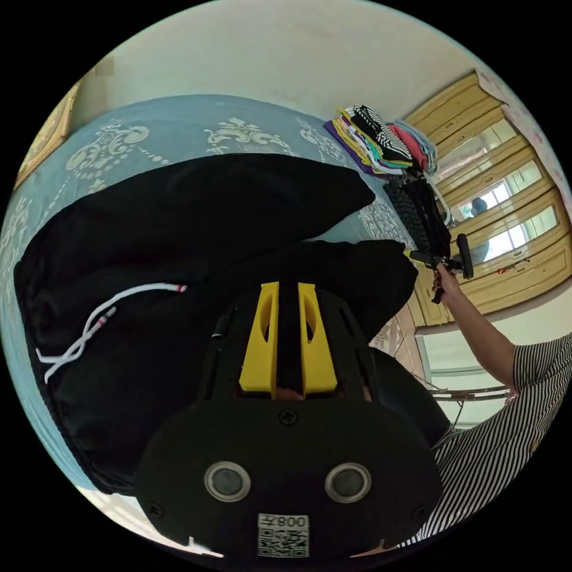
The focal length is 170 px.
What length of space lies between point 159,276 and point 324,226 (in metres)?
0.279

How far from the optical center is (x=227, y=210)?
21.2cm

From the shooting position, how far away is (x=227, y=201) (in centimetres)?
21.5

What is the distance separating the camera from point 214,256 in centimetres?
18.3

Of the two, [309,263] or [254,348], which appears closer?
[254,348]

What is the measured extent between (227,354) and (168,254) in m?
0.157

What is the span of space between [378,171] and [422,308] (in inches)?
52.99

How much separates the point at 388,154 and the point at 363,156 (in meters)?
0.109

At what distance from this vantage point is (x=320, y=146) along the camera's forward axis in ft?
1.460

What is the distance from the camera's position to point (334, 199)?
0.338m

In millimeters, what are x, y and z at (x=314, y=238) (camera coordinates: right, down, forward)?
(47, -94, 286)

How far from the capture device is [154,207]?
0.161 m

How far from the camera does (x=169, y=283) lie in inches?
6.15

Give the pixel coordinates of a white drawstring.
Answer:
(89, 333)

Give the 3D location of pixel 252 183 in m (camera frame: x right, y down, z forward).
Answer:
(-0.060, -0.182, 0.245)

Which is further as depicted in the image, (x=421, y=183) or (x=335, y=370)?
(x=421, y=183)

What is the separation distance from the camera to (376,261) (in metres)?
0.321

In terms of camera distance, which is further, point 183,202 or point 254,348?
point 183,202
